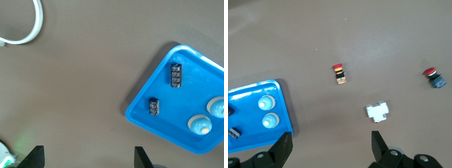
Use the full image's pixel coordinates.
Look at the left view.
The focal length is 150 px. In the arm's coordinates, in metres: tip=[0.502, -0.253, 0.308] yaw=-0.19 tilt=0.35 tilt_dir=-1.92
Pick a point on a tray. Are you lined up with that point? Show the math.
Tray: pixel (149, 128)
Where the gripper would land: (100, 72)
Error right in the picture ≈ 0.153 m
Error up in the picture ≈ -0.178 m
Picture right, in the arm's axes = (cos(yaw), sin(yaw)) = (cos(-0.19), sin(-0.19)) = (0.982, -0.189)
Picture up, in the arm's axes = (-sin(yaw), cos(yaw)) = (0.189, 0.982)
Move = error right × picture right + error up × picture up = 0.153 × (0.982, -0.189) + (-0.178) × (0.189, 0.982) = (0.117, -0.204) m
Goal = tip + move = (0.502, -0.253) + (0.117, -0.204) = (0.619, -0.457) m
Distance to move = √(0.117² + (-0.204)²) = 0.235 m
Lined up (within 0.02 m)? 0.235 ≥ 0.02, so no
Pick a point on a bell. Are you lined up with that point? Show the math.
Bell: pixel (200, 125)
Where the gripper would land: (100, 72)
Error right in the picture ≈ 0.305 m
Error up in the picture ≈ -0.157 m
Picture right, in the arm's axes = (cos(yaw), sin(yaw)) = (cos(-0.19), sin(-0.19)) = (0.982, -0.189)
Picture up, in the arm's axes = (-sin(yaw), cos(yaw)) = (0.189, 0.982)
Move = error right × picture right + error up × picture up = 0.305 × (0.982, -0.189) + (-0.157) × (0.189, 0.982) = (0.270, -0.212) m
Goal = tip + move = (0.502, -0.253) + (0.270, -0.212) = (0.772, -0.465) m
Distance to move = √(0.270² + (-0.212)²) = 0.343 m
Lined up (within 0.02 m)? 0.343 ≥ 0.02, so no
